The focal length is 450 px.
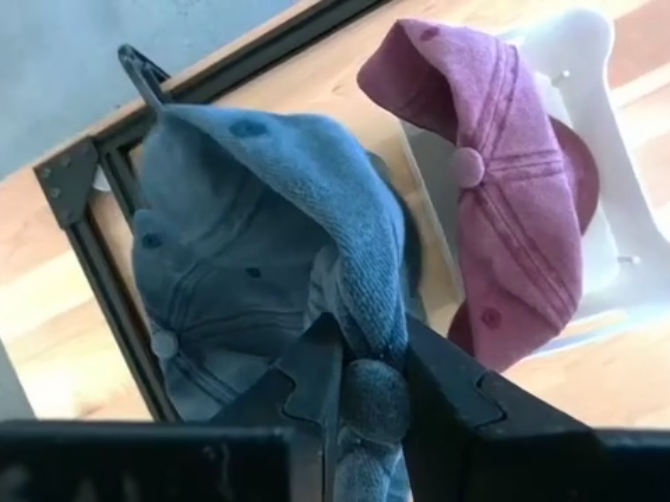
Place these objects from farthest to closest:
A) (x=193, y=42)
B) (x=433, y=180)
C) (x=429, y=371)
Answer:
(x=193, y=42) → (x=433, y=180) → (x=429, y=371)

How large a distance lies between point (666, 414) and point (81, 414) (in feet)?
1.627

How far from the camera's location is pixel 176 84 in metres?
0.380

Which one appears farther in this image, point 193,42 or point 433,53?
point 193,42

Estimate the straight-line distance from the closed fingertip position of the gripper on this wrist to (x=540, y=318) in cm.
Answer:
14.2

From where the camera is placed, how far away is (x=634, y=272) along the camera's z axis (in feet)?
1.154

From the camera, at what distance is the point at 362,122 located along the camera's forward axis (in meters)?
0.384

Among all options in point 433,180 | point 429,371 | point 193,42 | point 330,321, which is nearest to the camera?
point 429,371

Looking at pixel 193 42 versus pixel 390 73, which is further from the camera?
pixel 193 42

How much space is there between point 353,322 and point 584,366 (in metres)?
0.350

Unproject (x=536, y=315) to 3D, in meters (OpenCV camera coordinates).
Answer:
(0.095, 0.031, 0.216)

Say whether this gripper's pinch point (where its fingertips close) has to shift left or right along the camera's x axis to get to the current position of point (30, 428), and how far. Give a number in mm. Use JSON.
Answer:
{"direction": "left", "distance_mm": 28}

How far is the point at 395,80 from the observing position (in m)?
0.239

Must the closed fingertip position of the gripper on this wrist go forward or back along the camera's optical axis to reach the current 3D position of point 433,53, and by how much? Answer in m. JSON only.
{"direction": "forward", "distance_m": 0.094}

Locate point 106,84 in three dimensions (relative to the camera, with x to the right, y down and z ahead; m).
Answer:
(-0.632, -0.462, 1.219)

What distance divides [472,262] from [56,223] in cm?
36.8

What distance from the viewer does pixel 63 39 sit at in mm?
1237

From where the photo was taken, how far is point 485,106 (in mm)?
194

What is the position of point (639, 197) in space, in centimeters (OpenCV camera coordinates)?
(23.5, -4.1, 35.8)

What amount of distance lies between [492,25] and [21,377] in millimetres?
521

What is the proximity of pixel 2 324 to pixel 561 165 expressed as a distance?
0.473m

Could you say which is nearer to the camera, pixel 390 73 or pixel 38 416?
pixel 390 73

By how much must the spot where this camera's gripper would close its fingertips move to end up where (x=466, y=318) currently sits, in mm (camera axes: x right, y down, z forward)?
(61, 13, 119)

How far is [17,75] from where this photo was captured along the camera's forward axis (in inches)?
49.14

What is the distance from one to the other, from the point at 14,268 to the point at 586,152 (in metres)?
0.501

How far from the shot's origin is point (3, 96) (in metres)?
1.251

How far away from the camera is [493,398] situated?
6.5cm
